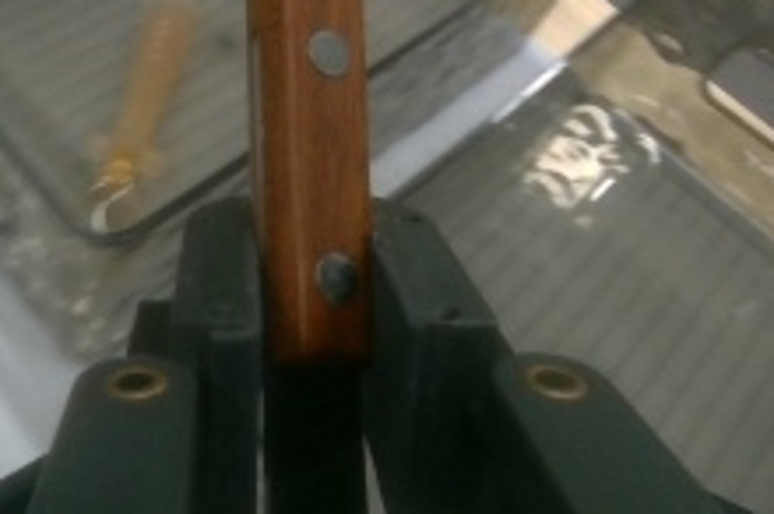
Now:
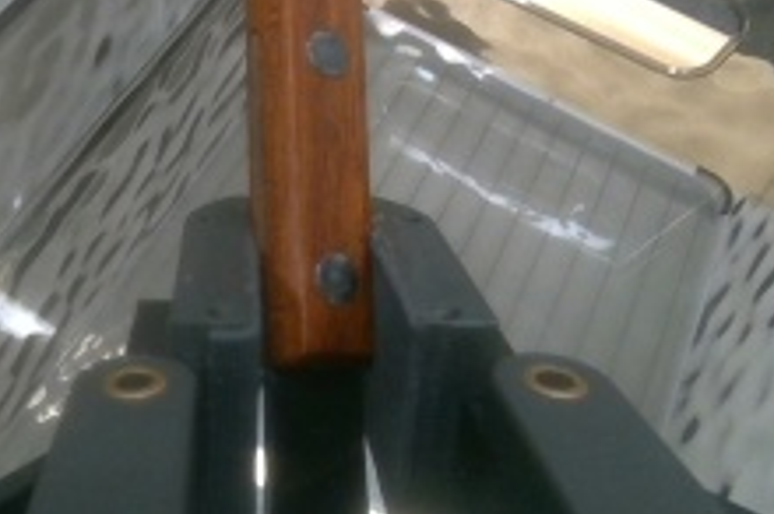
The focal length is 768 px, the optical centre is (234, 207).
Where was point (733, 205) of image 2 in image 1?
out of view
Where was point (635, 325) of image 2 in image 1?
out of view
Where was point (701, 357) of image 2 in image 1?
out of view
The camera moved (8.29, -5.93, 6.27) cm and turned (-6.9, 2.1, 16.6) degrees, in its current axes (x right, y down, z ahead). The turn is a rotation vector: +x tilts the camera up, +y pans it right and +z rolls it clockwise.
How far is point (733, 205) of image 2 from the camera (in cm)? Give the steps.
In image 1: out of view, so can't triangulate
Estimated depth ≈ 23.9 cm
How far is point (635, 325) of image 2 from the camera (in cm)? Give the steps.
In image 1: out of view, so can't triangulate
Estimated depth ≈ 22.3 cm
